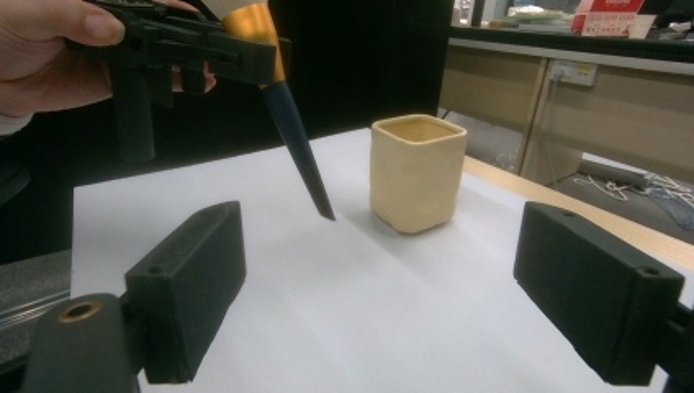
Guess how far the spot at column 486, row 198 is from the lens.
About 46.6 cm.
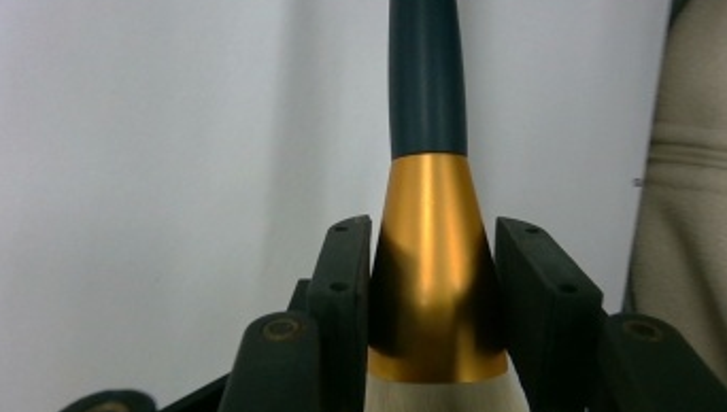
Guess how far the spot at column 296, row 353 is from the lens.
About 6.2 cm.
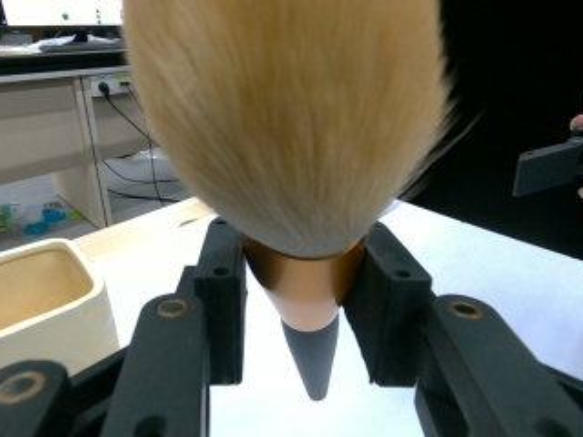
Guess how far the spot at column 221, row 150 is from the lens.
About 6.0 cm.
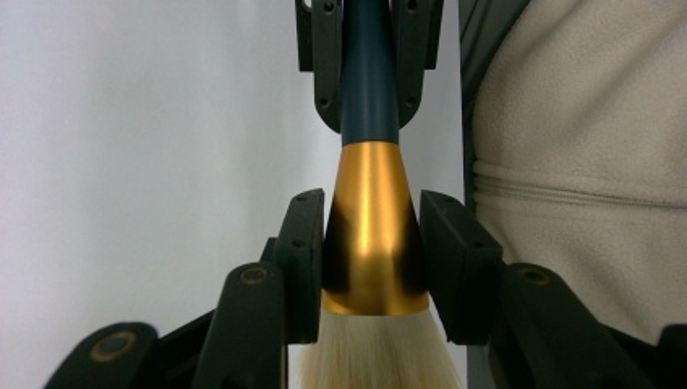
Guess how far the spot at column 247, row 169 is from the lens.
About 19.7 cm.
